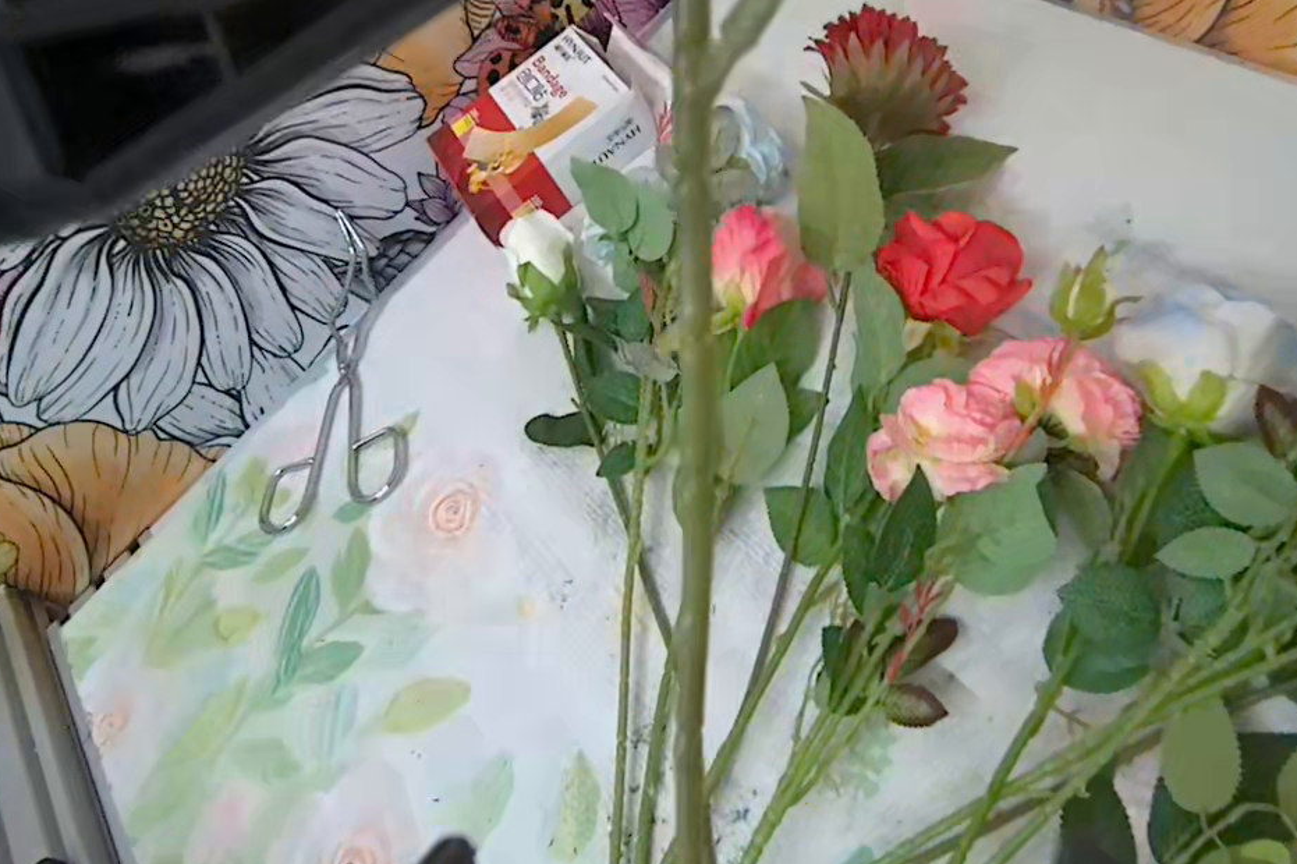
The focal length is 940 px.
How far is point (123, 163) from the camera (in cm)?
6.9
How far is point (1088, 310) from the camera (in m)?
0.401
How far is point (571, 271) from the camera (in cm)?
57.0
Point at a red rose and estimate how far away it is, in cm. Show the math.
Location: (954, 262)
Edge pixels: (906, 215), (998, 315)
Size in the image = √((998 - 906)² + (315 - 215)²) = 136 px
True size ≈ 6.6 cm
Distance = focal length · true size / size in the image = 940 · 6.6 / 136 = 45.6 cm
